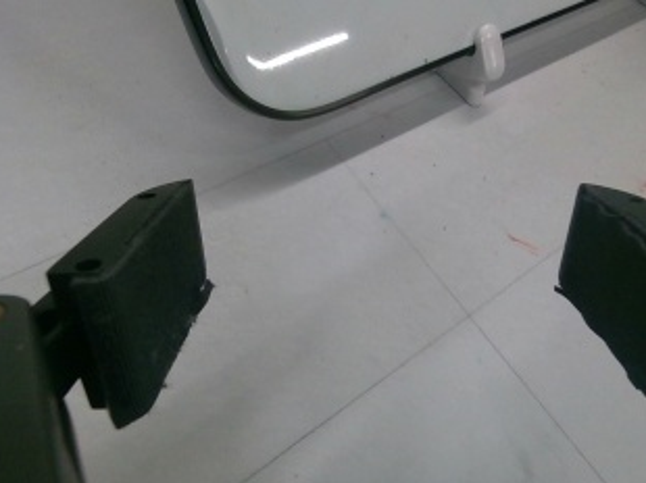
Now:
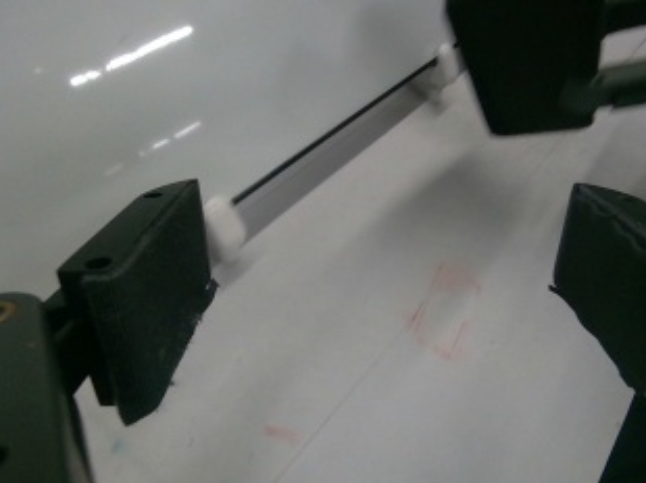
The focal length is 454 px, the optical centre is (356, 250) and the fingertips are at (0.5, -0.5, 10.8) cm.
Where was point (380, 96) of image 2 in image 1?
out of view
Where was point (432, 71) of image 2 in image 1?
out of view
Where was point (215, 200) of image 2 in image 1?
[488, 27]
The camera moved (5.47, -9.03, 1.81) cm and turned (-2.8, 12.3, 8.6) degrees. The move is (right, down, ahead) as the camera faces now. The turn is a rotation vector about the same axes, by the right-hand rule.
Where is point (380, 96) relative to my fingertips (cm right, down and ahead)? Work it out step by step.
Same point in image 1: out of view, so can't triangulate
Depth ≈ 23.7 cm
Right of the camera = (x - centre x) * depth / focal length = (380 - 356) * 23.7 / 454 = 1.3 cm
Down from the camera = (y - centre y) * depth / focal length = (96 - 250) * 23.7 / 454 = -8.0 cm
Offset = (right, down, depth) - fingertips = (1.3, -8.0, 23.7) - (0.5, -0.5, 10.8) = (0.8, -7.5, 12.9) cm
If I closed now, would that point be between the fingertips? no
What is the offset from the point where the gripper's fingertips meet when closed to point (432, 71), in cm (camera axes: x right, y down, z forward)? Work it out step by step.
Same point in image 1: out of view, so can't triangulate
Depth ≈ 27.2 cm
Right of the camera = (x - centre x) * depth / focal length = (432 - 356) * 27.2 / 454 = 4.6 cm
Down from the camera = (y - centre y) * depth / focal length = (71 - 250) * 27.2 / 454 = -10.7 cm
Offset = (right, down, depth) - fingertips = (4.6, -10.7, 27.2) - (0.5, -0.5, 10.8) = (4.1, -10.2, 16.4) cm
If I closed now, would that point be between the fingertips? no
